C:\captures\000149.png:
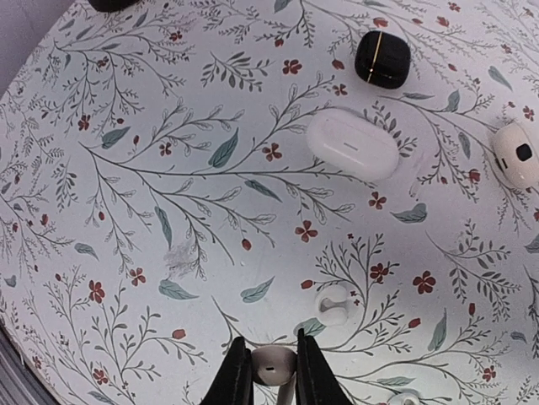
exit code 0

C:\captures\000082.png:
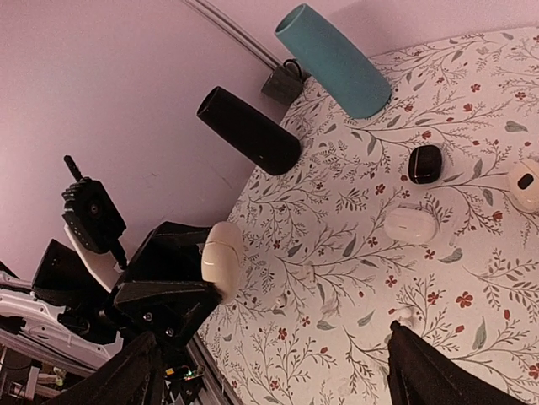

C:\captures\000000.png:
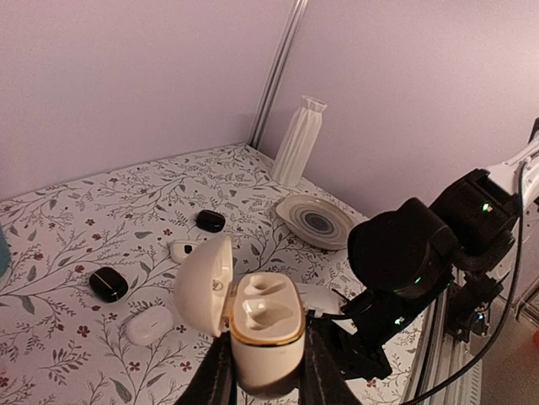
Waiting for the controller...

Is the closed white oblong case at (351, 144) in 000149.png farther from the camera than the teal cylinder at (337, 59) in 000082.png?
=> Nope.
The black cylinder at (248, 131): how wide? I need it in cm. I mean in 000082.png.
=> 8.6
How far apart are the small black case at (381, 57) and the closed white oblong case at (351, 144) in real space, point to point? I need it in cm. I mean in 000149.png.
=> 8.2
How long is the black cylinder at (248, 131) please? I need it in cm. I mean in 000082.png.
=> 22.2
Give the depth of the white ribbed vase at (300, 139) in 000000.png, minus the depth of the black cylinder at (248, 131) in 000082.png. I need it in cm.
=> 18.0
